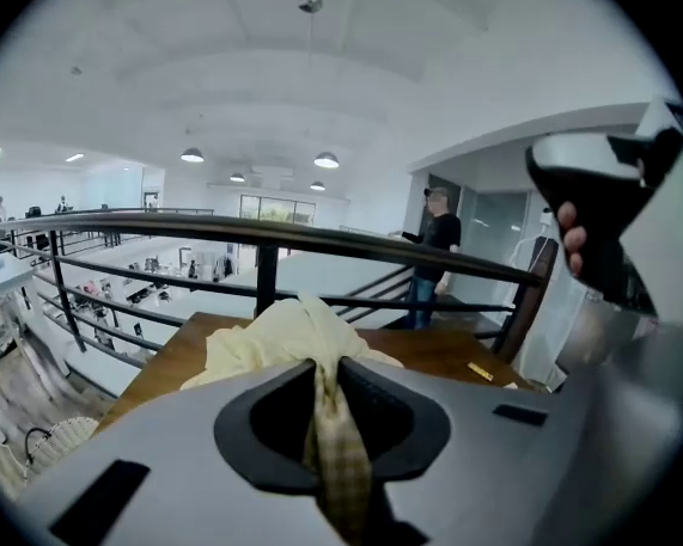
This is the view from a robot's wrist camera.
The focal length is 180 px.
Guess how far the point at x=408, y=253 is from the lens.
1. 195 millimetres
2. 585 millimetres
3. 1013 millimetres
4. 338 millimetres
2. 585 millimetres

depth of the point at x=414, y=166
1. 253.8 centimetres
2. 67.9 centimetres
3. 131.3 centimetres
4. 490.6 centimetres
1. 253.8 centimetres

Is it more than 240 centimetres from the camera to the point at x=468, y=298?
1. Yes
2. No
1. Yes

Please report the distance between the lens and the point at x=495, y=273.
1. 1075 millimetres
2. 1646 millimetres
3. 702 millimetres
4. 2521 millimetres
3. 702 millimetres

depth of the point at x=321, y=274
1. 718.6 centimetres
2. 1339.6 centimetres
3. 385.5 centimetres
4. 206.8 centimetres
4. 206.8 centimetres

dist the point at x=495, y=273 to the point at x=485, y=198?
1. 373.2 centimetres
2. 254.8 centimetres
1. 373.2 centimetres

